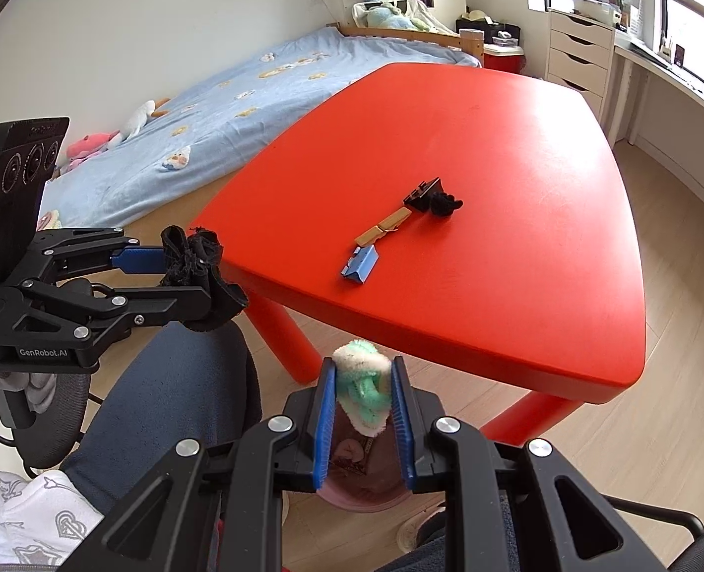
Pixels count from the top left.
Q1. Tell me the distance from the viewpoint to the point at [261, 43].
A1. 131.6cm

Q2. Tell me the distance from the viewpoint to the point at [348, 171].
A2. 35.8cm

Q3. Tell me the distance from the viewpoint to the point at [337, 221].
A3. 30.5cm

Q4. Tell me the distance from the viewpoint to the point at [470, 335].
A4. 20.9cm

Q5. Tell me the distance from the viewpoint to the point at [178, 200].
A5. 66.6cm

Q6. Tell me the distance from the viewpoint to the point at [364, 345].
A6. 12.7cm

